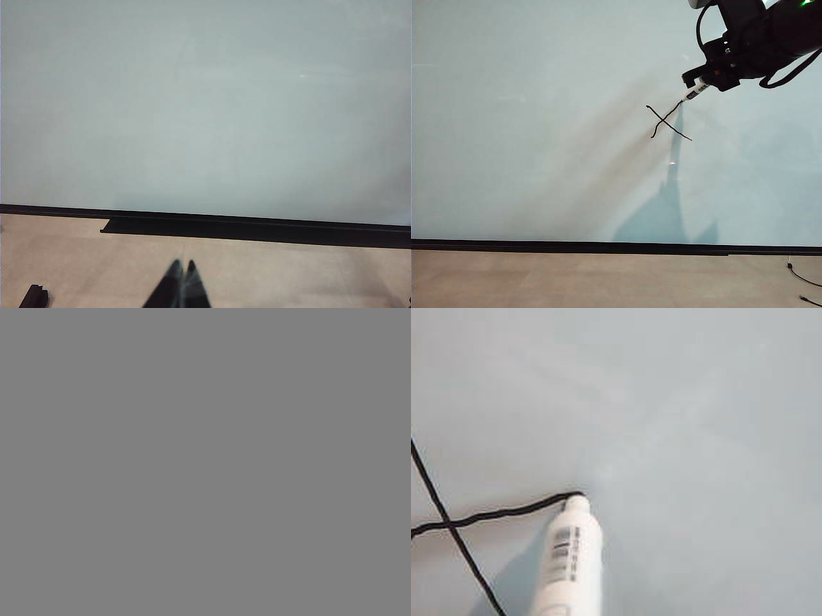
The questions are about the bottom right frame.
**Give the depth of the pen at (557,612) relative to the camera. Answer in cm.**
11.9

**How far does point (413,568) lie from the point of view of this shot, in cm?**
21.7

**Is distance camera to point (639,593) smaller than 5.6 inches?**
No

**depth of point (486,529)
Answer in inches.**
8.1

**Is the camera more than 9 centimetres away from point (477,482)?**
Yes

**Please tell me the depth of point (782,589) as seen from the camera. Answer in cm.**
18.5

